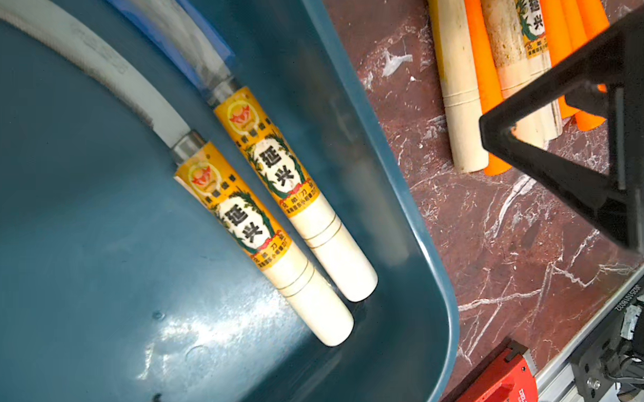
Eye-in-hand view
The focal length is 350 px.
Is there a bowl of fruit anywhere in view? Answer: No, there is no bowl of fruit in view.
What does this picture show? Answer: Two curved-bladed tools with pale wooden handles and yellow labels lie in a blue-green bin on a reddish marble-patterned surface, with more handles beside it.
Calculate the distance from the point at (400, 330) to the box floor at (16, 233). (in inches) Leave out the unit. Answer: 7.6
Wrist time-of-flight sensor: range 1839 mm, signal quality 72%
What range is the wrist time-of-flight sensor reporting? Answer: 1839 mm
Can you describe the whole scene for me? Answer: A blue-green plastic bin holds two curved blades with pale wooden handles and yellow labels bearing Chinese characters. Next to it, on a dark red surface with white marble-like veins, are more wooden handles and some bright orange ones. A black angular part juts in from the right, and a red object sits near the bottom edge.
